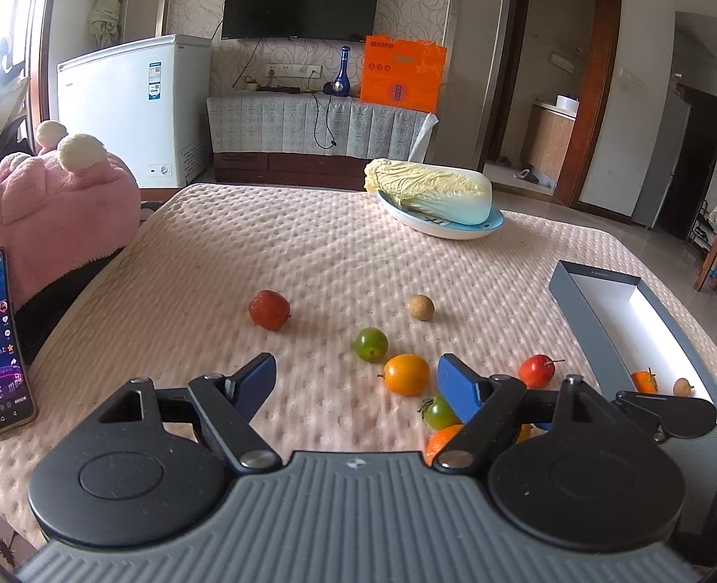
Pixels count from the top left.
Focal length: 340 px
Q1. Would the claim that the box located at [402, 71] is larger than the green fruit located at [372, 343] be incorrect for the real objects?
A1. No.

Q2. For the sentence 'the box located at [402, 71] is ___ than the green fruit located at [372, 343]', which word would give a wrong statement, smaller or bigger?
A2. Smaller.

